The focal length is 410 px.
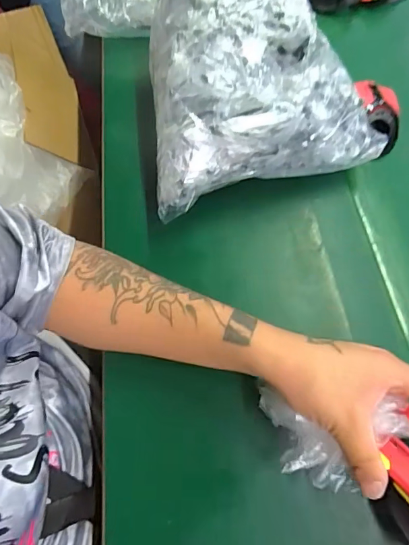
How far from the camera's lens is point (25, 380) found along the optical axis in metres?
0.372

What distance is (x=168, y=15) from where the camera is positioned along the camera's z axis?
0.462 m

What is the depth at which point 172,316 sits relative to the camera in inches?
14.38

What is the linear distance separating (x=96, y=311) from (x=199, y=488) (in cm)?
17.6

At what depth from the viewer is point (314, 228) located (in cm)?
46.8

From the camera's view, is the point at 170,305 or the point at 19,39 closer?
the point at 170,305

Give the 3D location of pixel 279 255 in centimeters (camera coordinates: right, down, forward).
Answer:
(8.2, -2.1, 45.7)

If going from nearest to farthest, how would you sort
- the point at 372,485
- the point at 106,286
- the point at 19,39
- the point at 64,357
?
1. the point at 372,485
2. the point at 106,286
3. the point at 64,357
4. the point at 19,39

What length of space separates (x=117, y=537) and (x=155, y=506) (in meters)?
0.039

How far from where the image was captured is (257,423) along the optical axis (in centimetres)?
38.4

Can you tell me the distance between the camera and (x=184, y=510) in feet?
1.221

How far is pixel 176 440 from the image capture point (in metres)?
0.388

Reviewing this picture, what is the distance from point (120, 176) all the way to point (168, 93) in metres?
0.132

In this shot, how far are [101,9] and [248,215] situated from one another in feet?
1.351

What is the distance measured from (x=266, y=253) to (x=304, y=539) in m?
0.260

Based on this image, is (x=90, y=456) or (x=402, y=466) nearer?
(x=402, y=466)

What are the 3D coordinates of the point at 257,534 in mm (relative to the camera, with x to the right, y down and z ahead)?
(43, 209, 358)

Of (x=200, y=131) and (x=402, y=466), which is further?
(x=200, y=131)

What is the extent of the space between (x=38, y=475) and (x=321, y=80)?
449 millimetres

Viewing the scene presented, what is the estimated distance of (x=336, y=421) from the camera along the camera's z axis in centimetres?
32.0

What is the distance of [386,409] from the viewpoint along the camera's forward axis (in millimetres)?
329

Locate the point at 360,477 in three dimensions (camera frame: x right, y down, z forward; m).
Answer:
(0.115, 0.149, 0.324)

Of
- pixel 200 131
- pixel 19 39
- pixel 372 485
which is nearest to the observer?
pixel 372 485
